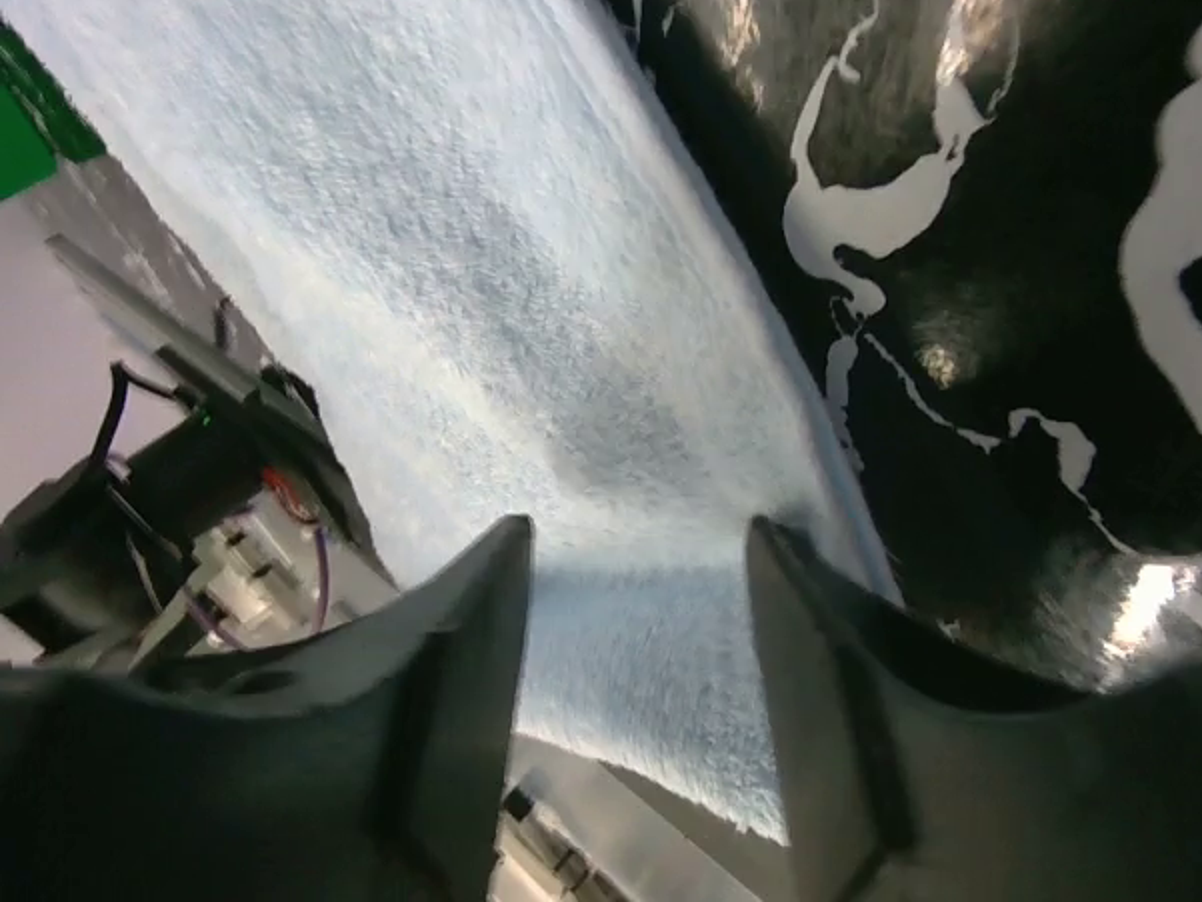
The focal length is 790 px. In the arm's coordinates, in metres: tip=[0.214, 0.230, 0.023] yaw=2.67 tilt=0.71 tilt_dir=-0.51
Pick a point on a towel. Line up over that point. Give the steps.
Towel: at (411, 147)
Going straight down, the gripper lands at: (663, 509)
Error right in the picture ≈ -0.057 m
Error up in the picture ≈ 0.056 m
Picture right, in the arm's axes = (cos(yaw), sin(yaw)) = (cos(2.67), sin(2.67)) = (-0.891, 0.454)
Picture up, in the arm's axes = (-sin(yaw), cos(yaw)) = (-0.454, -0.891)
Move = error right × picture right + error up × picture up = -0.057 × (-0.891, 0.454) + 0.056 × (-0.454, -0.891) = (0.025, -0.076) m
Goal = tip + move = (0.214, 0.230) + (0.025, -0.076) = (0.239, 0.154) m
Length of the move = √(0.025² + (-0.076)²) = 0.080 m
Lined up before moving (within 0.02 m)? 0.080 ≥ 0.02, so no
